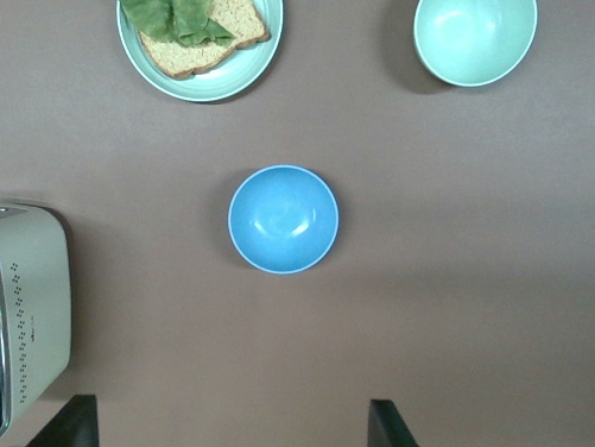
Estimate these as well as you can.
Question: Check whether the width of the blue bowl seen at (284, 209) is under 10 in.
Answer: Yes

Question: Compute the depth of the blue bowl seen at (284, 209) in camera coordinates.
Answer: 24.0 in

